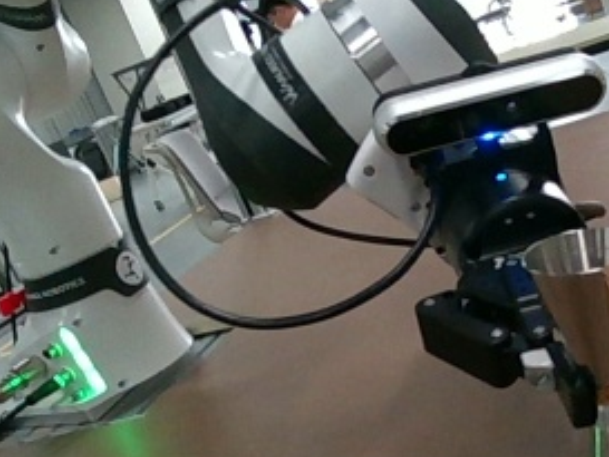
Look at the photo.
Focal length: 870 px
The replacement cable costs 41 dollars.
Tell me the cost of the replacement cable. 41 dollars
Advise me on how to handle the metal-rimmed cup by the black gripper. Hold it gently but securely around its sides and keep it upright in case there is something inside.
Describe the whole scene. White and black robot arm parts stand over a brown surface, with a black gripper next to a metal-rimmed cup at the right. A black cable loops across the middle, and green lights glow on the robot's base at the lower left. A pale chair and other furniture are visible in the background.
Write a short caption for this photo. Robot arm with gripper beside a cup
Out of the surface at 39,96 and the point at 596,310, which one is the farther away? I think the surface at 39,96.
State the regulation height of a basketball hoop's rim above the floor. 10 feet (about 3.05 metres)
